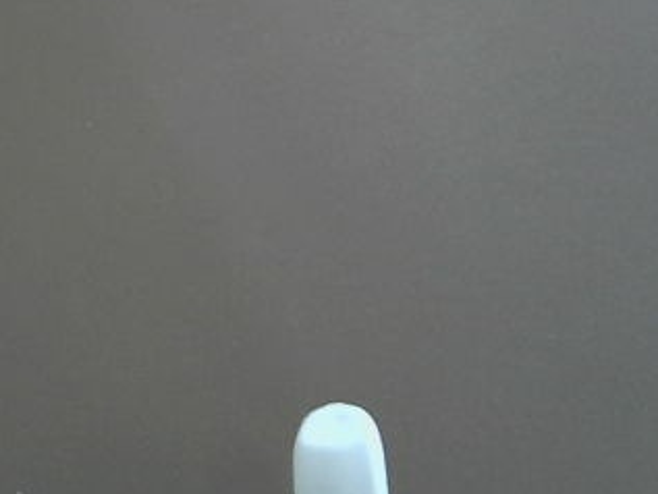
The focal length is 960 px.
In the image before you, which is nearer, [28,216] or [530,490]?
[530,490]

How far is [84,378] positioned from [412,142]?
124 mm

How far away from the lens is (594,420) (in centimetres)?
25.1

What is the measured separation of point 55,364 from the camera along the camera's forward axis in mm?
292

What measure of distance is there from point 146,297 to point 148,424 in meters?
0.041

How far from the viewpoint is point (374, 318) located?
0.277m

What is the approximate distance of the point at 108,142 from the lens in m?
0.331

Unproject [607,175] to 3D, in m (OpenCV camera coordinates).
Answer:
(0.080, -0.021, 0.284)

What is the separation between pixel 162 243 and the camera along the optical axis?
30.6 centimetres

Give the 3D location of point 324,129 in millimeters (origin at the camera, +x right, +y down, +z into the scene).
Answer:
(-1, -38, 314)

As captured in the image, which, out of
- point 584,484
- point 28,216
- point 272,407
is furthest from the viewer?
point 28,216

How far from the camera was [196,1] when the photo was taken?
1.172 feet

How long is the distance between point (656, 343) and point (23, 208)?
0.204m

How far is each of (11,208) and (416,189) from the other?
14.0 centimetres

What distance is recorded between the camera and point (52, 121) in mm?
343

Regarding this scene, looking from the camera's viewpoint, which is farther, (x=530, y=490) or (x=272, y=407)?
(x=272, y=407)

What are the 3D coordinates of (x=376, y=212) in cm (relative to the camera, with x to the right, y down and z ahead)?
(1.4, -1.1, 29.4)

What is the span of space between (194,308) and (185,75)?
0.308 ft

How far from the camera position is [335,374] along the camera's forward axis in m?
0.271

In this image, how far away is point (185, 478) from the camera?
266 millimetres

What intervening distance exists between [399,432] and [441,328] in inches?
1.23

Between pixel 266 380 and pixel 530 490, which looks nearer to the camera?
pixel 530 490

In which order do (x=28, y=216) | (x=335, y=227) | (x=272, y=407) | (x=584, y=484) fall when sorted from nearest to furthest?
(x=584, y=484)
(x=272, y=407)
(x=335, y=227)
(x=28, y=216)
